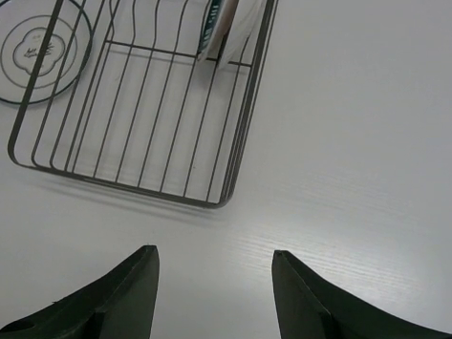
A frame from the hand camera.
Relative to my fingers, the white plate at (238, 27) is on my right.
The rack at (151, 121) lies at roughly fifty-one centimetres from the camera.
The distance between the lens and the white plate at (238, 27) is thirty-eight centimetres.
Compared with the fingertips, the rack sits off to the side by nine centimetres to the left.
